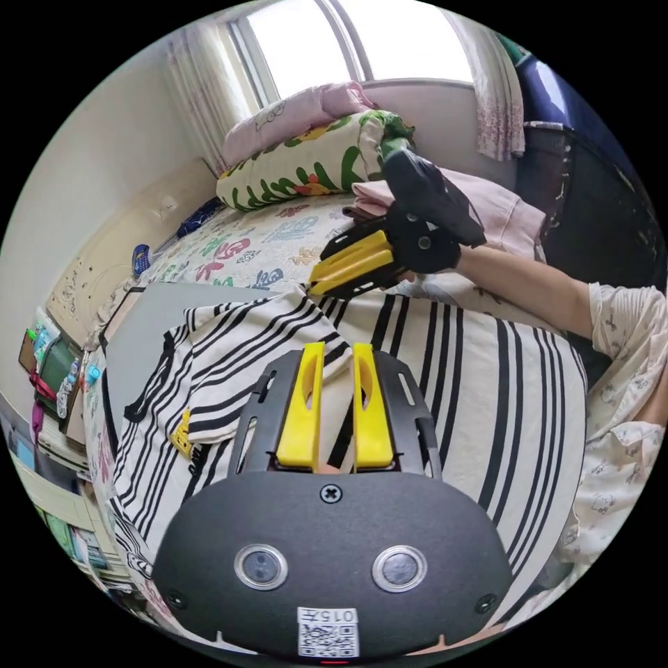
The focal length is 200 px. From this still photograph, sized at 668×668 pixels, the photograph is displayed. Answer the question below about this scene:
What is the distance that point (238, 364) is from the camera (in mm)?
363

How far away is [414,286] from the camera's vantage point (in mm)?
400

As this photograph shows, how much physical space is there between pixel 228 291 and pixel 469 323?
2.051 ft

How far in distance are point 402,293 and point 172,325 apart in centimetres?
73.3

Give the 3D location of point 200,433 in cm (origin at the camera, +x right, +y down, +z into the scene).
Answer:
(-25.2, 17.0, 28.3)

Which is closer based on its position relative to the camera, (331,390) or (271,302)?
(331,390)

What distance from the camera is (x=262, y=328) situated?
403 mm

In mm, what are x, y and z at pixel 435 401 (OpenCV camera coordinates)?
(141, 86, 252)

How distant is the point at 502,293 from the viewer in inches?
12.30

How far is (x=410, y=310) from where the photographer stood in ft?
1.132

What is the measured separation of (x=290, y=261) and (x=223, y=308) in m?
0.246

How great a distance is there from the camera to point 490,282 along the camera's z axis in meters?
0.305

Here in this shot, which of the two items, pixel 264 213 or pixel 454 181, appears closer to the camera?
pixel 454 181

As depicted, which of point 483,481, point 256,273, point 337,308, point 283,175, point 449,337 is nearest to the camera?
point 483,481

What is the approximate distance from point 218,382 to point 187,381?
11.4cm

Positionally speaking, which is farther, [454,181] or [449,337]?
[454,181]

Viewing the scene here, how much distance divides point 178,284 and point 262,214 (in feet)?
2.170

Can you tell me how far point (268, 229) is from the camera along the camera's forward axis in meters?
0.797

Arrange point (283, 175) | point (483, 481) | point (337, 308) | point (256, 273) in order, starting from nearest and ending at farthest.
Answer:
point (483, 481) < point (337, 308) < point (256, 273) < point (283, 175)

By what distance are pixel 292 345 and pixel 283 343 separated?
0.070 feet

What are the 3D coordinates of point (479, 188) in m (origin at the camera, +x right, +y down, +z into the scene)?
(0.458, -0.488, 0.411)

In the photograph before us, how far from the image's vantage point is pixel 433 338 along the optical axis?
0.305 metres

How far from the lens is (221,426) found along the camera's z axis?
294 mm
